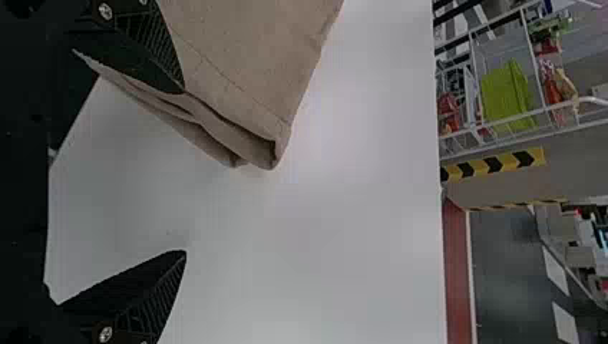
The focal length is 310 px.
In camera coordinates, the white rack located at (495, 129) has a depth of 169.1 cm.
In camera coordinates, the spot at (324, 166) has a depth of 39.6 cm.
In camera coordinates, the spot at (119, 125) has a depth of 23.5 cm.
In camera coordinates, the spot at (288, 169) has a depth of 35.1 cm.
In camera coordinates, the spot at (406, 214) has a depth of 52.3 cm.
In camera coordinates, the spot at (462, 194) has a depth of 271.6 cm.
